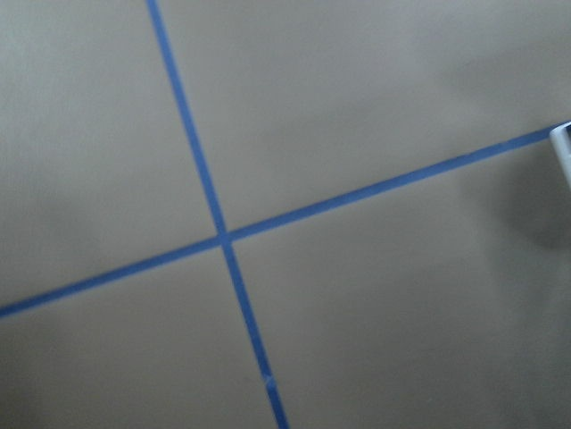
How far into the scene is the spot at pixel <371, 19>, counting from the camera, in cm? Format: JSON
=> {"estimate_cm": 37.8}
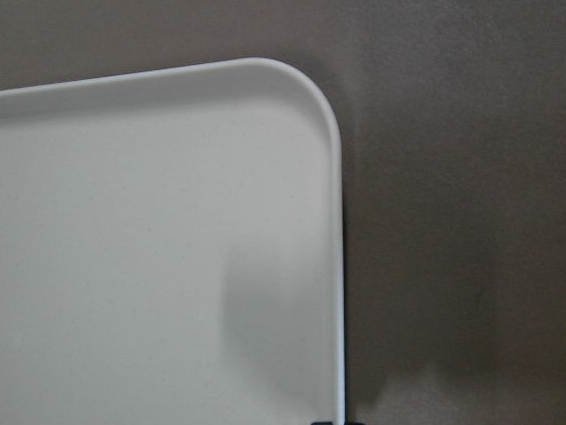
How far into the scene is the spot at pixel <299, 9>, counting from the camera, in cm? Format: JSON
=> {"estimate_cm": 19.0}
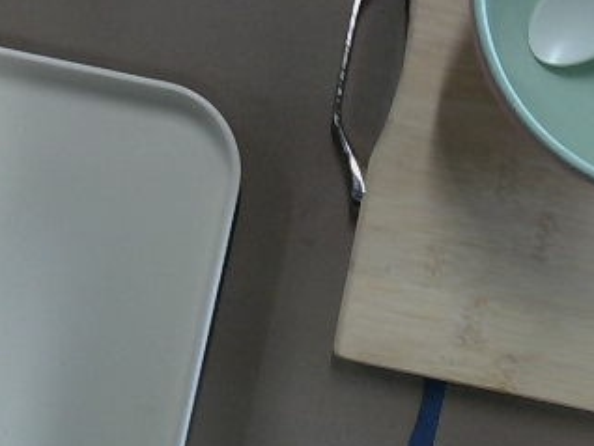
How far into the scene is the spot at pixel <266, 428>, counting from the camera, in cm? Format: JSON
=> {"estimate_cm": 35.3}
